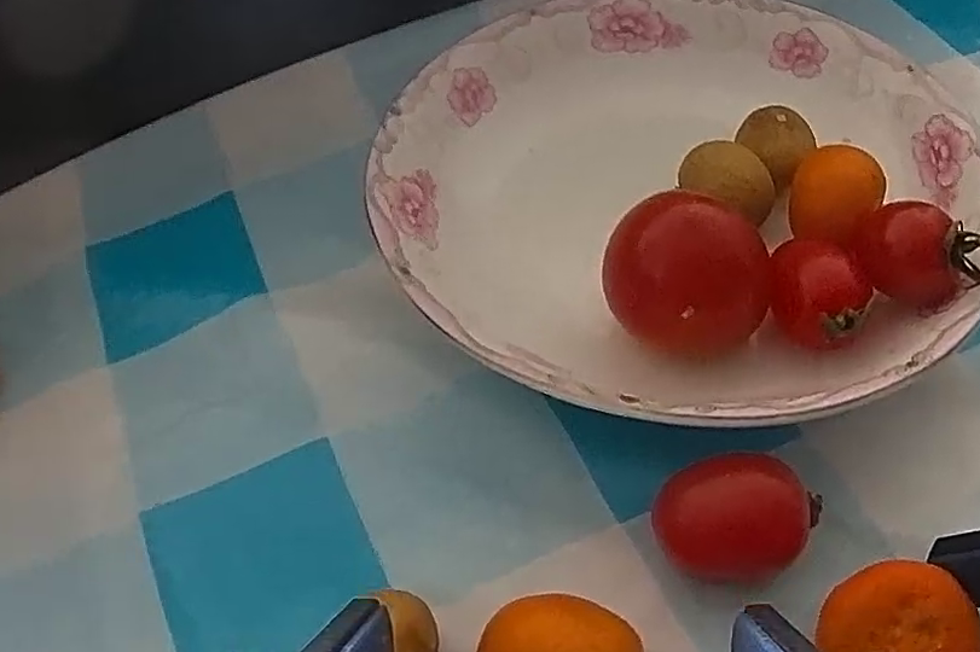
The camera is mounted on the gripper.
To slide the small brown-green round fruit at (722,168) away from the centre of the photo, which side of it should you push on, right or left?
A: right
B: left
B
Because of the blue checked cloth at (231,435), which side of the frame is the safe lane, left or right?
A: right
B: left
A
